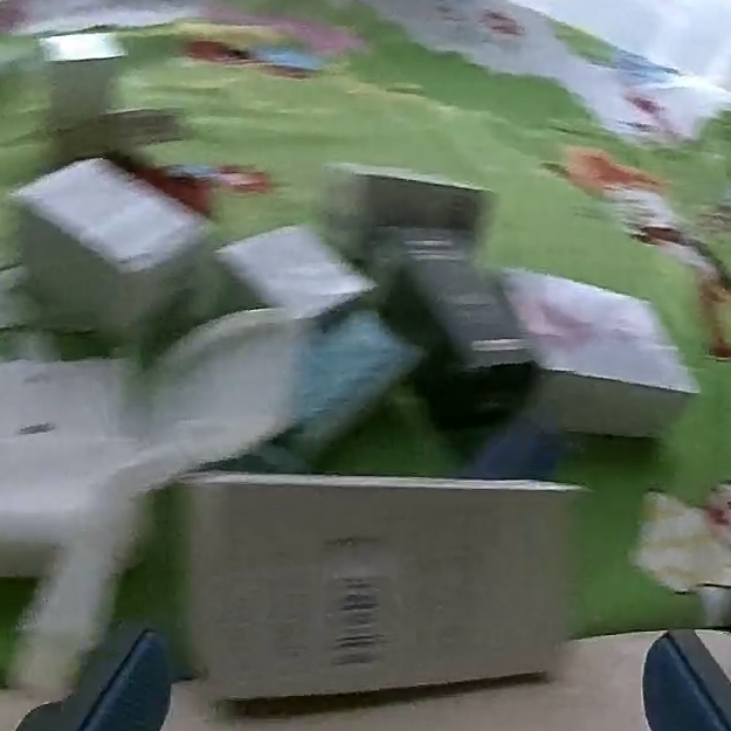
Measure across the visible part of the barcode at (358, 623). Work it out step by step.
Physical size ≈ 2.1 cm
Endpoints: (358, 574), (358, 662)
Size in the image = 662 - 574 = 88 px
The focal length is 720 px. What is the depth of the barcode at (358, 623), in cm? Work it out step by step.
Distance from the camera = focal length × physical size / size in the image = 720 × 2.1 / 88 = 17.2 cm
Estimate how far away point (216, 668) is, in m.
0.148
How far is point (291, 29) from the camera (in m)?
0.513
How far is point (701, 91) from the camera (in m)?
0.650
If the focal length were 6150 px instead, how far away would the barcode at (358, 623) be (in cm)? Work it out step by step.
Distance from the camera = focal length × physical size / size in the image = 6150 × 2.1 / 88 = 146.8 cm
